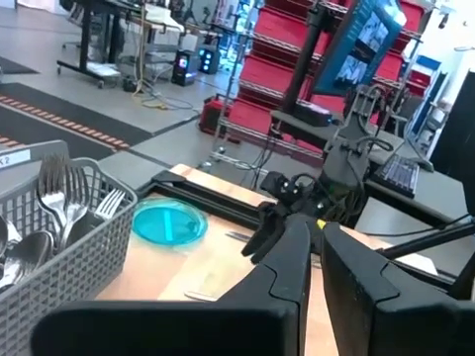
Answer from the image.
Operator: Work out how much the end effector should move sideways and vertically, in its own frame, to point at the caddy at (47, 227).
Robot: 28.3 centimeters left, 11.8 centimeters down
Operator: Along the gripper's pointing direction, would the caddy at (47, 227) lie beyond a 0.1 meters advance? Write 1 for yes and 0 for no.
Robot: 1
